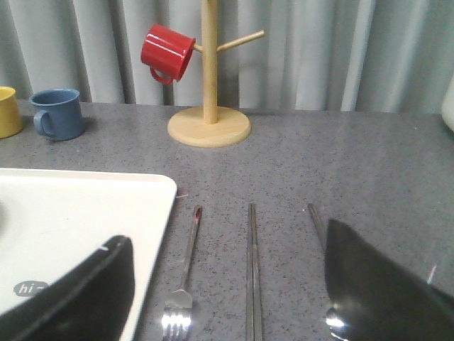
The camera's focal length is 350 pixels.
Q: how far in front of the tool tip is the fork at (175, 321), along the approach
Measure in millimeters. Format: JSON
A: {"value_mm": 139}
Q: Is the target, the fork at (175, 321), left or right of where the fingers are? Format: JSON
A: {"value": "left"}
